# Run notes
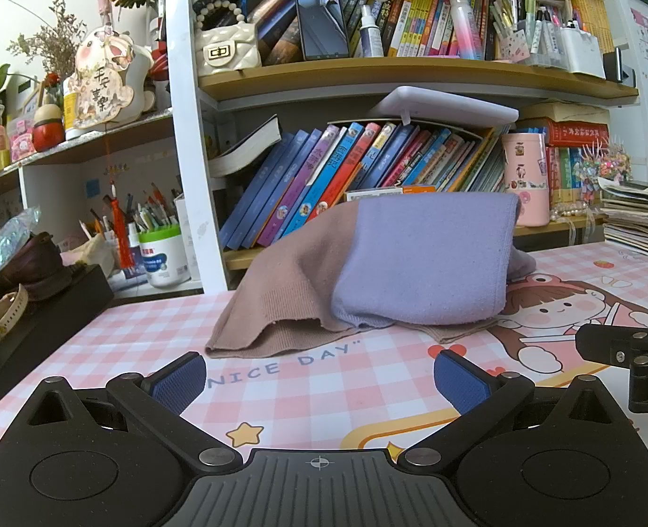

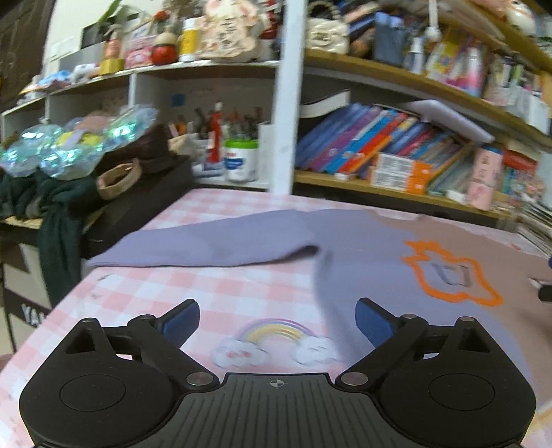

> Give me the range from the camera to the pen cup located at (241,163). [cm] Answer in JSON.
{"answer_cm": 62.5}
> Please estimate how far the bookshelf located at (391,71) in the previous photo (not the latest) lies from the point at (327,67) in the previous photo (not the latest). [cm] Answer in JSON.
{"answer_cm": 11.2}
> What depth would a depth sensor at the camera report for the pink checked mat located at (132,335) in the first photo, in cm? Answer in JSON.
{"answer_cm": 39.1}
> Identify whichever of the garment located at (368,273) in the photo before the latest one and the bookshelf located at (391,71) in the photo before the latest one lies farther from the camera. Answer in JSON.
{"answer": "bookshelf"}
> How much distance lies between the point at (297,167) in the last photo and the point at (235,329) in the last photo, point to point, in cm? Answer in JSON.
{"answer_cm": 50.2}
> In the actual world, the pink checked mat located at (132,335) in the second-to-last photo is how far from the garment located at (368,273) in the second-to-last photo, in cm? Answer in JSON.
{"answer_cm": 29.9}
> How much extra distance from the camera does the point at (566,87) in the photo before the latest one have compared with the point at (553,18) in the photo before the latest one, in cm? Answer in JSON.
{"answer_cm": 8.9}
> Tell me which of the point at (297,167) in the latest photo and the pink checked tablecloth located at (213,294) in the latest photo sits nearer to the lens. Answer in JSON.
{"answer": "pink checked tablecloth located at (213,294) in the latest photo"}
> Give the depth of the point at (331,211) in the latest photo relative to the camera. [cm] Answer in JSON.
{"answer_cm": 45.9}
